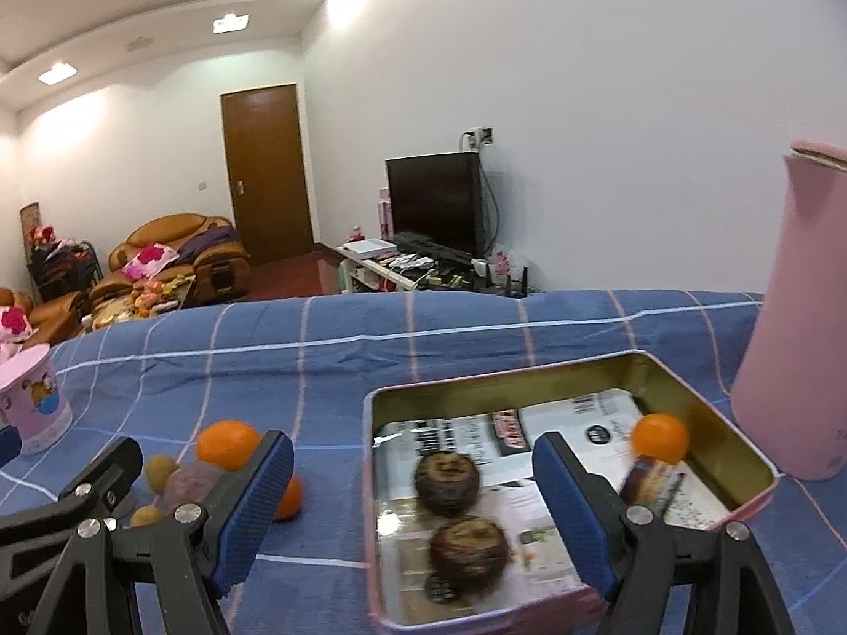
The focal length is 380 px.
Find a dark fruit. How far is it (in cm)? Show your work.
Location: (445, 479)
Opposite edges: (414, 483), (479, 483)
Span in pixels = 479 - 414 = 65 px
True span ≈ 3.5 cm
Distance = focal length * true span / span in pixels = 380 * 3.5 / 65 = 20.5 cm
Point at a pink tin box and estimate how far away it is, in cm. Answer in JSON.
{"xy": [490, 418], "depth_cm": 24.9}
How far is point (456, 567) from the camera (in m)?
0.14
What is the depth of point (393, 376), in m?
0.28
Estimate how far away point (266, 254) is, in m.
4.08
